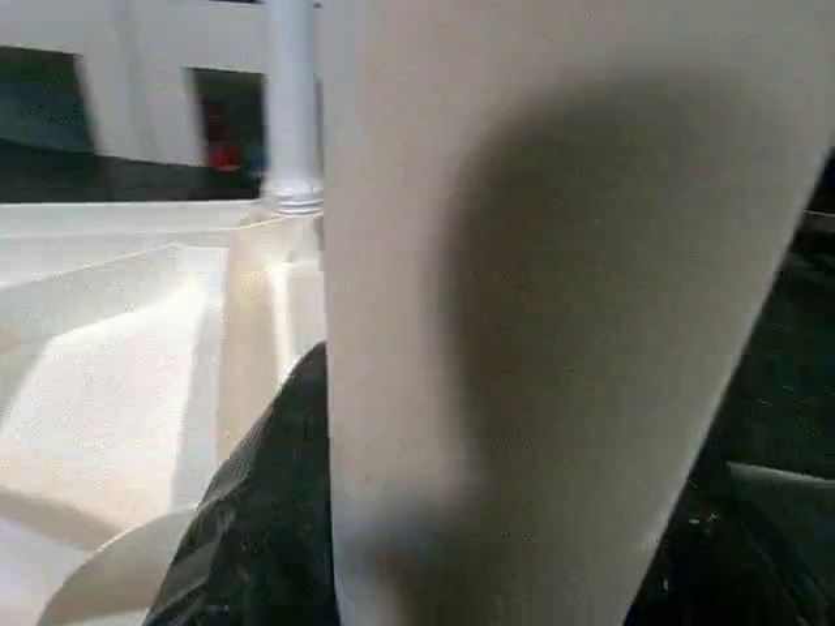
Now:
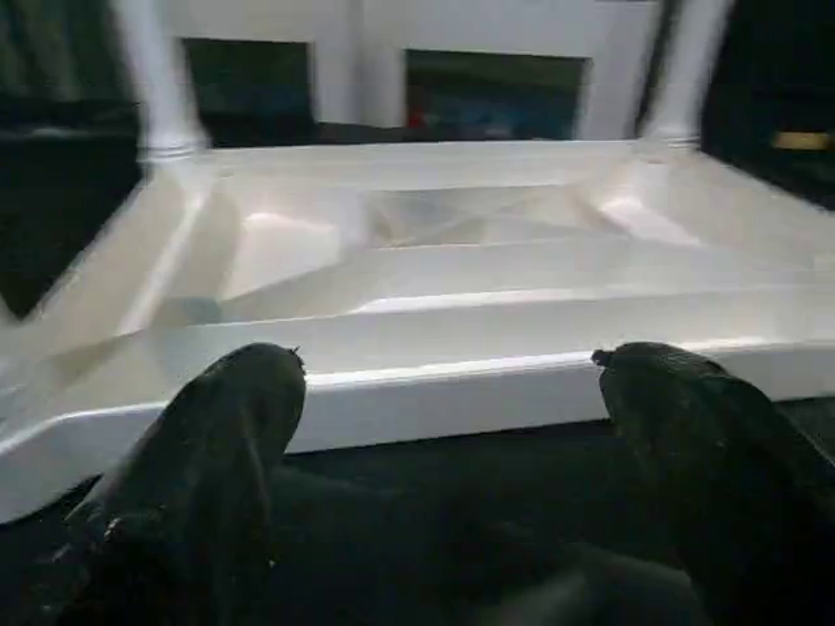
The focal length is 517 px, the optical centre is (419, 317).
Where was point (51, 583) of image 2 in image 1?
on the gripper
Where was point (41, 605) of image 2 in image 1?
on the gripper
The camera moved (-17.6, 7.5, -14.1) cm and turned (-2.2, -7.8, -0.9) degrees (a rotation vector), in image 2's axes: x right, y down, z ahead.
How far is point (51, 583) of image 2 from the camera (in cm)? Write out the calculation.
Same point in image 1: it moves with the camera, so can't triangulate
Estimated depth: about 5.0 cm
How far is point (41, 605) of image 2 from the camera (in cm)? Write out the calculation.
Same point in image 1: it moves with the camera, so can't triangulate
Estimated depth: about 5.0 cm
